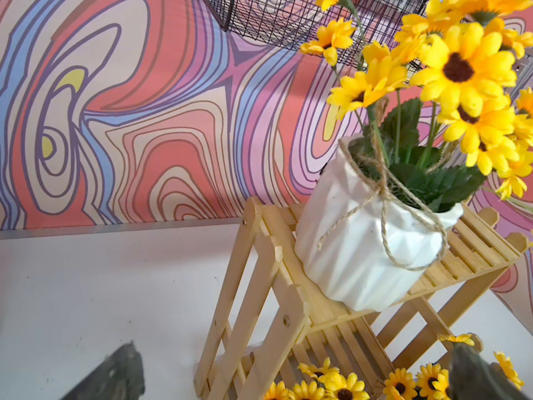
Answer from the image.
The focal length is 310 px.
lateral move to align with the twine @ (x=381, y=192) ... right: 4.9 centimetres
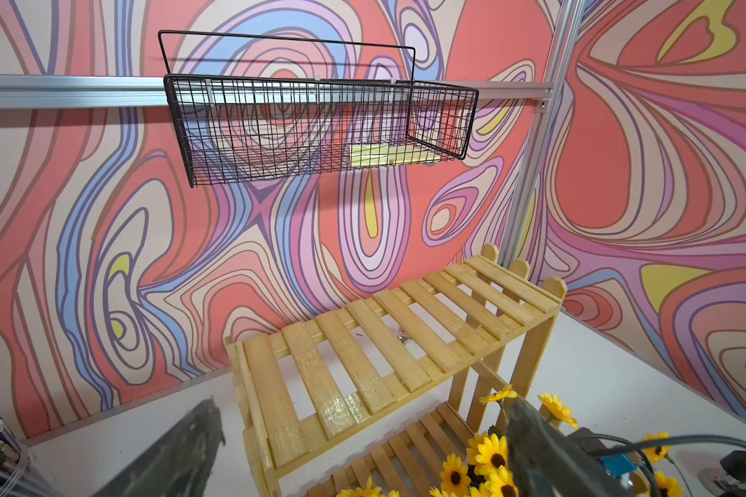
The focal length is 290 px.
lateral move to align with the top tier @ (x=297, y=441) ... left: 3.5 centimetres
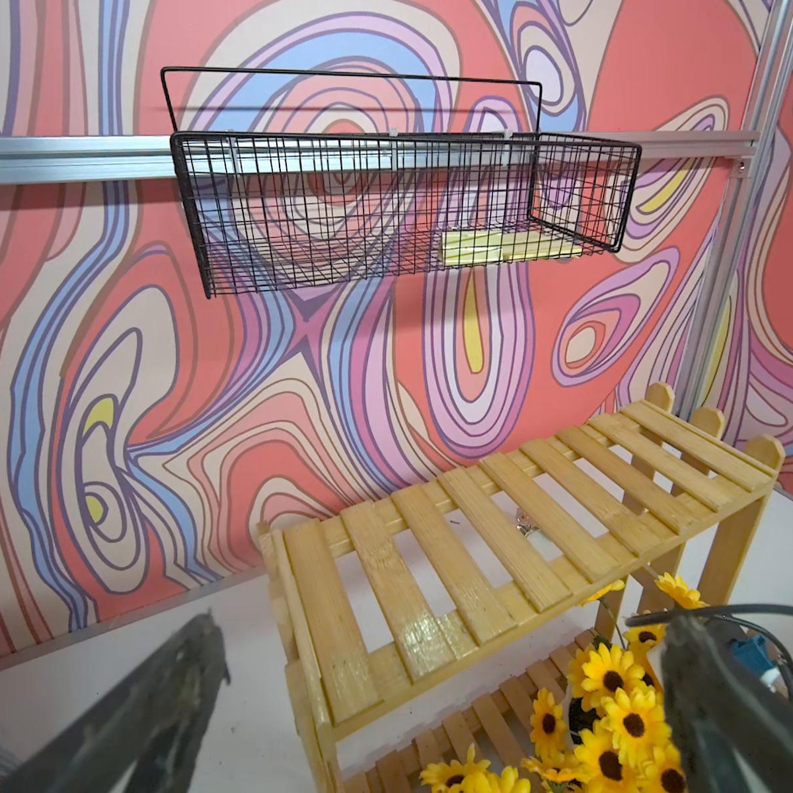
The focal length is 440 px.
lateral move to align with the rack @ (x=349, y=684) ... left: 3.2 centimetres
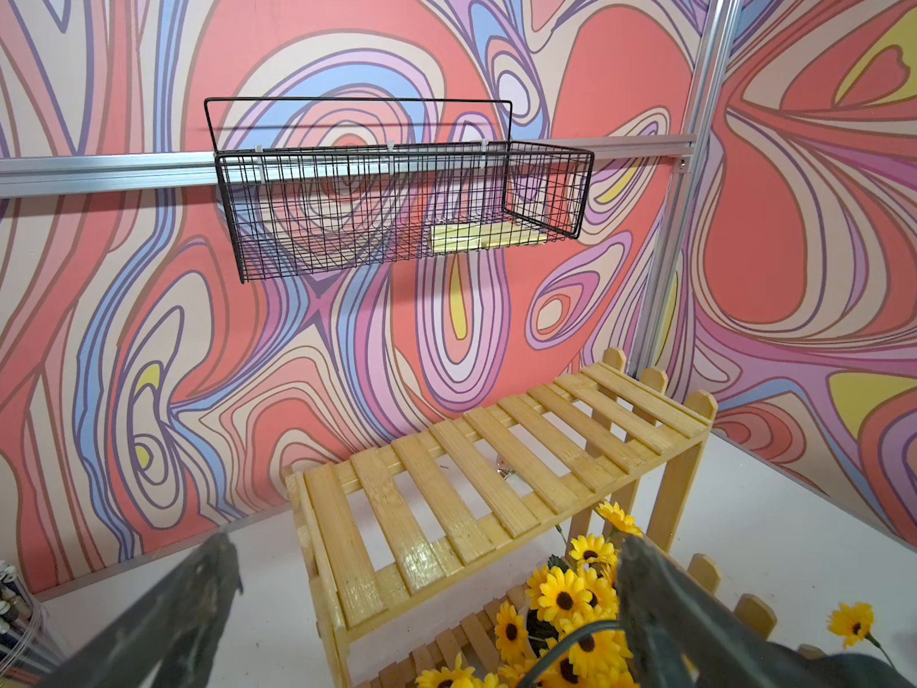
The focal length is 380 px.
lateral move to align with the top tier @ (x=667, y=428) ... right: 18.0 centimetres
